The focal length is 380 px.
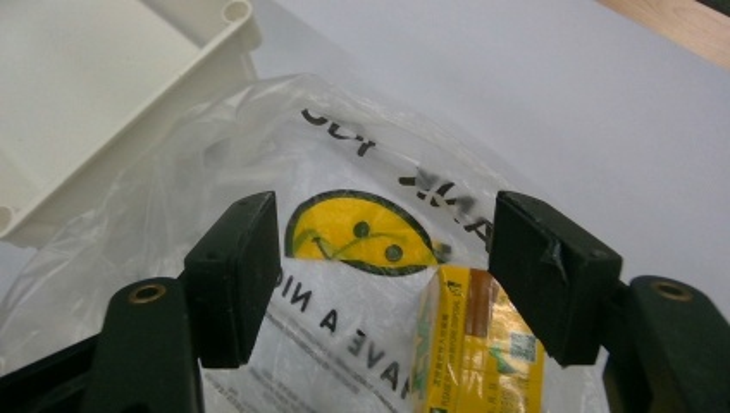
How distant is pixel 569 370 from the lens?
217 millimetres

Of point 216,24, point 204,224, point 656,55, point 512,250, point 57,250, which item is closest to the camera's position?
point 512,250

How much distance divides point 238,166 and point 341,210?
0.080 m

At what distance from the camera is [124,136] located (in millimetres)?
212

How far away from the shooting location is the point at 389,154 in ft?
0.865

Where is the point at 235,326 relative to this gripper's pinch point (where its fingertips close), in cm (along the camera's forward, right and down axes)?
(-4.0, -3.4, 1.7)

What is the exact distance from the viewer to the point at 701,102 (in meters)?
0.267

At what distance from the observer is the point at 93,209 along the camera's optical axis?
0.680 ft

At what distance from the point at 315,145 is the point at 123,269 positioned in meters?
0.151

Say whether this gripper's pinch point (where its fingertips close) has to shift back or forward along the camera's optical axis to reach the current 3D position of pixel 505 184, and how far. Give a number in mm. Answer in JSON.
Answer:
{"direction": "forward", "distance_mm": 97}

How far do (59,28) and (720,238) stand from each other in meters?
0.543

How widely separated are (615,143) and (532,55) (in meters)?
0.091

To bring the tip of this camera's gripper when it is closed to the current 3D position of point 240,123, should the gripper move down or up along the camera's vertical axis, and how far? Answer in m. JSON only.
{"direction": "up", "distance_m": 0.052}

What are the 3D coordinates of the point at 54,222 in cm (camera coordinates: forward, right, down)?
(21.3, -17.8, 1.0)

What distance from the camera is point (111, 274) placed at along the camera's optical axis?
0.226 meters

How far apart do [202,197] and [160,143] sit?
0.158ft

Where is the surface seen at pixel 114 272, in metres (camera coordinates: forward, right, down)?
(0.228, -0.154, 0.041)

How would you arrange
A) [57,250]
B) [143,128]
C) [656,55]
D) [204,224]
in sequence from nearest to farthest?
[57,250] < [143,128] < [204,224] < [656,55]

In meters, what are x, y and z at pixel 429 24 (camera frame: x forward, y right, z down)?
(0.308, 0.054, -0.150)

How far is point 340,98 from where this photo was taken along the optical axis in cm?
22.6

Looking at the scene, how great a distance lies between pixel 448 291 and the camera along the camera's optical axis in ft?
0.455

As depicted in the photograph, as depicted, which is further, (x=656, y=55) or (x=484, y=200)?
(x=656, y=55)

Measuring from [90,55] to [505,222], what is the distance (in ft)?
1.251

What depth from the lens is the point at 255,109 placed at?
0.673 feet

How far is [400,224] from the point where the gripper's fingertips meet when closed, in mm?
146

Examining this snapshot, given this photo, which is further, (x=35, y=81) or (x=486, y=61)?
(x=35, y=81)
